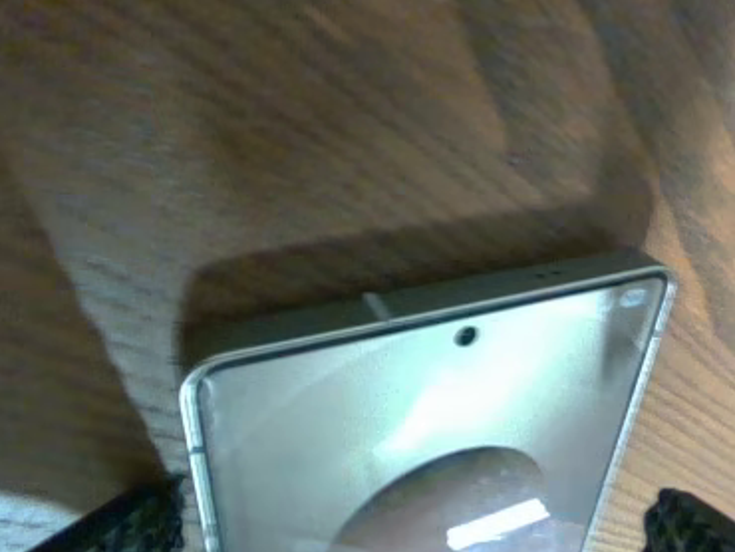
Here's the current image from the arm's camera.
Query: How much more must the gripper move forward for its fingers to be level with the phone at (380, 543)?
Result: 1.0cm
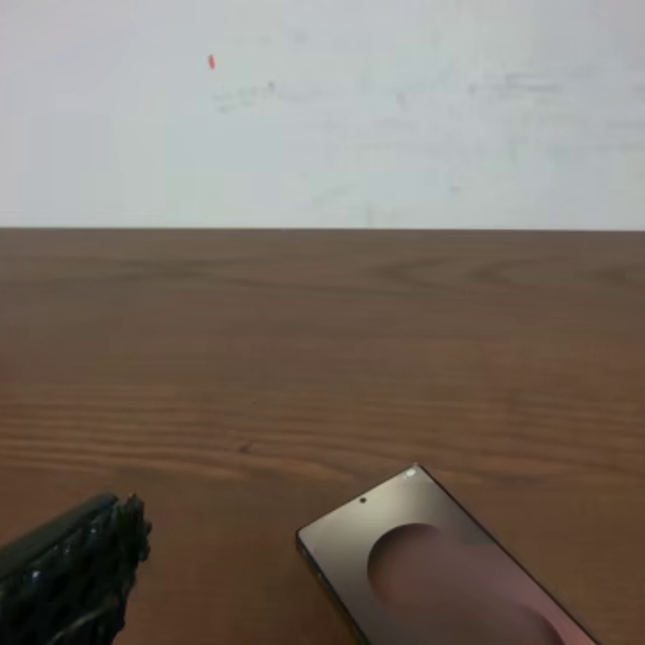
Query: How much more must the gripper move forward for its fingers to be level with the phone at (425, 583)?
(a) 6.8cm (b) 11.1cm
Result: (b) 11.1cm
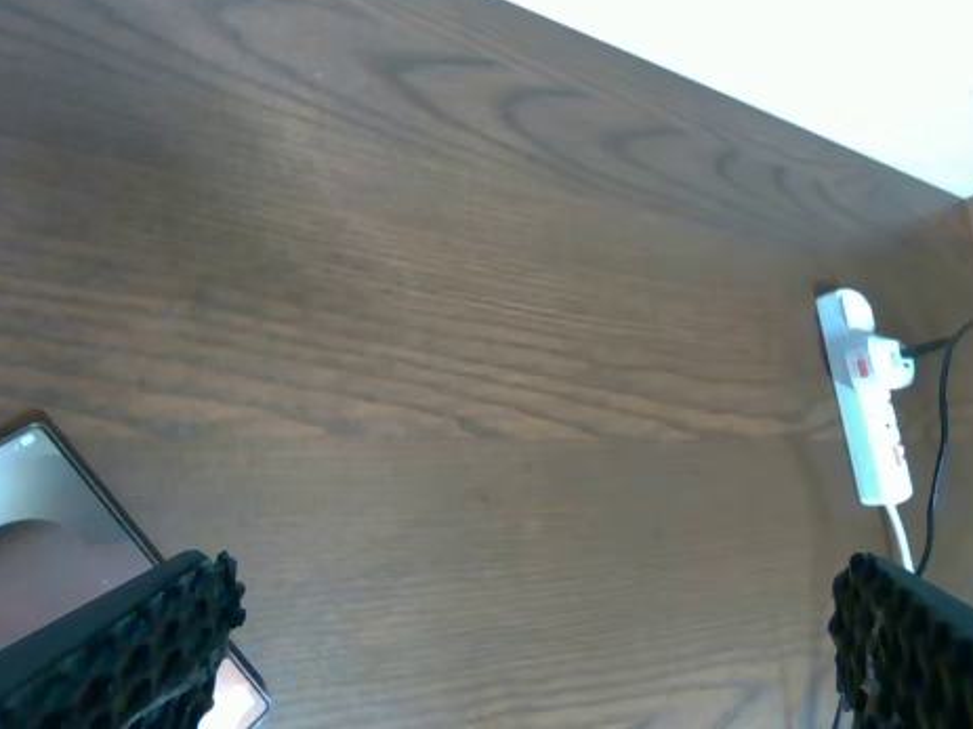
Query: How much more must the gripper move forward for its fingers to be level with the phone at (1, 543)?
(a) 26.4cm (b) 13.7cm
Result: (b) 13.7cm
